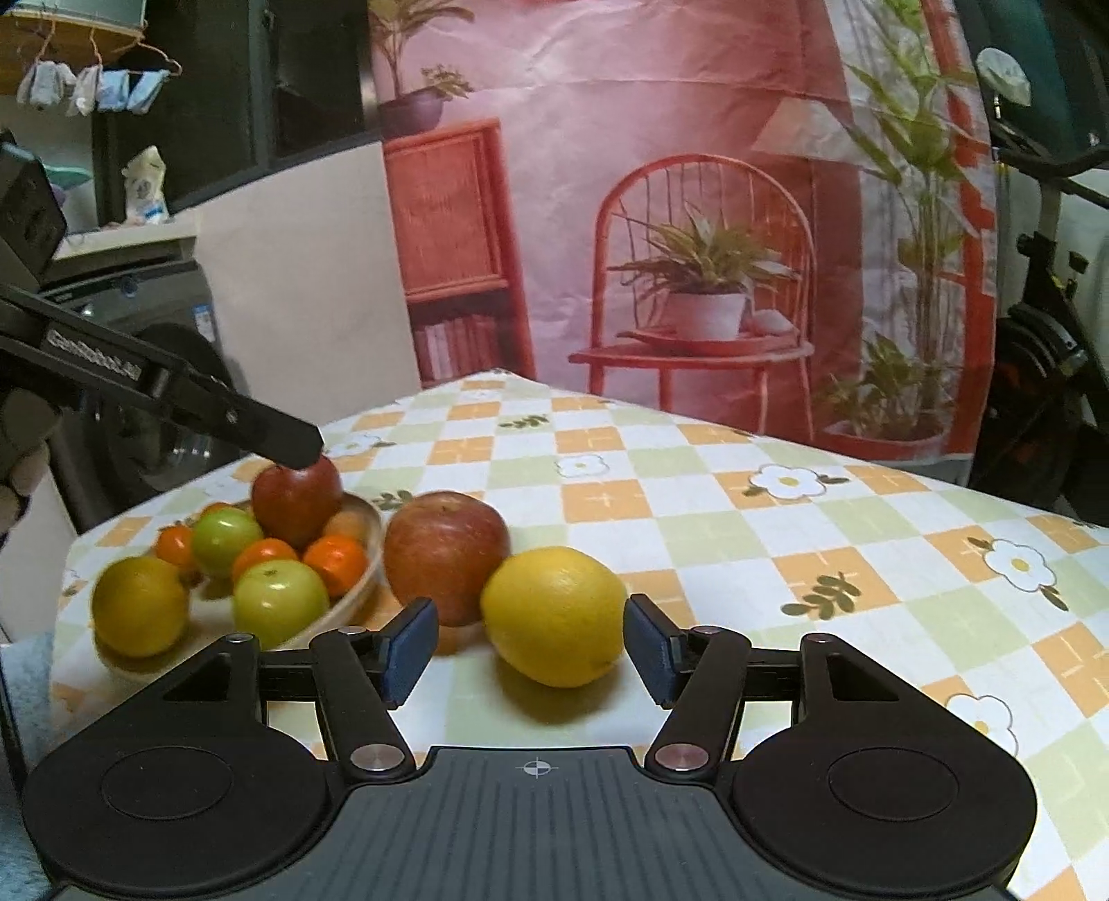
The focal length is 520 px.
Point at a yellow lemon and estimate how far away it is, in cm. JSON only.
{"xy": [552, 605], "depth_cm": 18.2}
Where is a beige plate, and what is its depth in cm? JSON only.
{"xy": [209, 601], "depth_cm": 26.5}
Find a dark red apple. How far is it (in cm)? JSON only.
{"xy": [294, 504], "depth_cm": 27.8}
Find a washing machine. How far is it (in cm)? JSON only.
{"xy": [113, 455], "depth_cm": 77.6}
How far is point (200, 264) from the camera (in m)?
1.086
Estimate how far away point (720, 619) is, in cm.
22.2
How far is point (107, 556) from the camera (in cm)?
33.9
